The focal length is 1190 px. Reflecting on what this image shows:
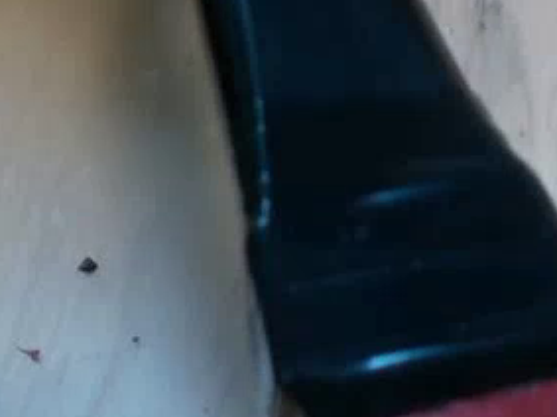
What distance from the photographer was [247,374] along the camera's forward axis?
25.3cm

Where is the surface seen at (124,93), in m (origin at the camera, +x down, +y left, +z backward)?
(-0.027, 0.036, -0.281)

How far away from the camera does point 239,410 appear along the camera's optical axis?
0.250m

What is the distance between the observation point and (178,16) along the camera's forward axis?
0.947 ft

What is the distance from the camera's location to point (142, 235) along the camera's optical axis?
0.266 m

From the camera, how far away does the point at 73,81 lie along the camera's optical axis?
28.3cm

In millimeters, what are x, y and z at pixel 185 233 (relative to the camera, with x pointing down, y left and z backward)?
(6, 21, -266)

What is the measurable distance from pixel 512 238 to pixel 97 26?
197 mm

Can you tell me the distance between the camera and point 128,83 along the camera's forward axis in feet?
0.925

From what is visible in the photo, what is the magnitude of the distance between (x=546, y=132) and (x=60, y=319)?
11.6 cm

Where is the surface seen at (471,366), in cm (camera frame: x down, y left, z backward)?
(1.4, -1.6, -10.5)

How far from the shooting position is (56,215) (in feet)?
0.883

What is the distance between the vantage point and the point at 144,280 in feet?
0.860

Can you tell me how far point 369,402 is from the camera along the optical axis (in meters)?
0.105
